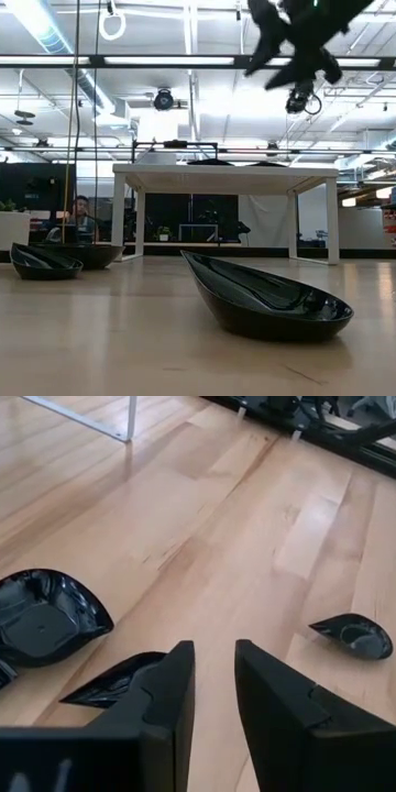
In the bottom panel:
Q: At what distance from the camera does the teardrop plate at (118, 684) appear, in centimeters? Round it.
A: Close to 25 cm.
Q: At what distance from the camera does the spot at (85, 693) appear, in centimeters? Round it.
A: Close to 23 cm.
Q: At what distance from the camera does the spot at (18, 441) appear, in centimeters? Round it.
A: Close to 45 cm.
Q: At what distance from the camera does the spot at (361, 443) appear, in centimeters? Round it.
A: Close to 64 cm.
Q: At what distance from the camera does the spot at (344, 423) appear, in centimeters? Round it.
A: Close to 67 cm.
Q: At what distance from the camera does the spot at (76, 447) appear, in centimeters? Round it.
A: Close to 47 cm.
